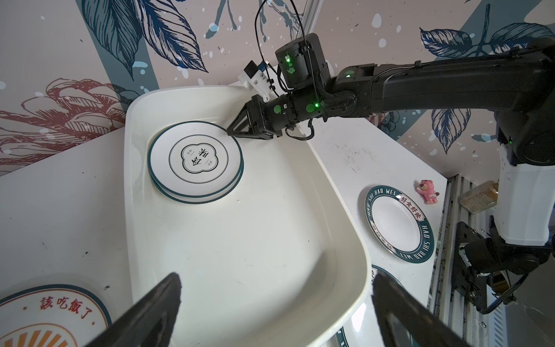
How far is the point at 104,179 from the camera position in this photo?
0.358 meters

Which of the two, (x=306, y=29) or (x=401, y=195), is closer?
(x=401, y=195)

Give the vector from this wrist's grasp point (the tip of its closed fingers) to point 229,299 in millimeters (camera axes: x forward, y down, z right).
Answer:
(211, 139, -72)

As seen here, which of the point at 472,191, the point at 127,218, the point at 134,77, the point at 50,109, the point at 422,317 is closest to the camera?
the point at 422,317

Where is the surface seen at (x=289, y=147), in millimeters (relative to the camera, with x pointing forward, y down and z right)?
(463, -48, 32)

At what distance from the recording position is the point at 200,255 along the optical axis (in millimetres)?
327

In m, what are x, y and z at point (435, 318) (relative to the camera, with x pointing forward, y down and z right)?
(0.066, 0.048, 0.054)

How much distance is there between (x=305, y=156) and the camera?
0.425 m

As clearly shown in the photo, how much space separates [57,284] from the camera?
0.258m

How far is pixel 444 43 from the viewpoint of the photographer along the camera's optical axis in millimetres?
530

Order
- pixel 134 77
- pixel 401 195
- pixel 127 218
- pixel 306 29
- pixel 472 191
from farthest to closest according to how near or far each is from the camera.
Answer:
pixel 306 29, pixel 472 191, pixel 401 195, pixel 134 77, pixel 127 218

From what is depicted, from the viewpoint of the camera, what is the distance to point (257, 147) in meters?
0.490

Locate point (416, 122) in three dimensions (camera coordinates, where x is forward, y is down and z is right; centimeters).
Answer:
(67.3, -15.0, 48.5)

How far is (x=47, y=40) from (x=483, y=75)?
590 mm

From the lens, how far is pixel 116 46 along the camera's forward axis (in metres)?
0.354

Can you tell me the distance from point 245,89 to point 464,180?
2.521 ft

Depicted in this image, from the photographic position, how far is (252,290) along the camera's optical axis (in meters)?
0.320

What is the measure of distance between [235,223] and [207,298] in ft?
0.389

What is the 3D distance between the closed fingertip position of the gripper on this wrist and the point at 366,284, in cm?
25.6

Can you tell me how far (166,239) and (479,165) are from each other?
893mm

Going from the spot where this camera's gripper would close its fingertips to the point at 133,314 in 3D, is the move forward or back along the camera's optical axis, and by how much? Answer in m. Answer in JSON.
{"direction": "back", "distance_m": 0.026}

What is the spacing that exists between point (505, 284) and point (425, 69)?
549 mm

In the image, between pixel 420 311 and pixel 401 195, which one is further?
pixel 401 195

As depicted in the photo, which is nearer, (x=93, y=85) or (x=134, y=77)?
(x=93, y=85)

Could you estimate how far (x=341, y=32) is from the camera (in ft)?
2.230

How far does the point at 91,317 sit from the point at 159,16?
1.560 feet

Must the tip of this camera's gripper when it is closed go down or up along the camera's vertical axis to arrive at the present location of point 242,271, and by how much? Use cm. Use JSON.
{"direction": "down", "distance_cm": 11.1}
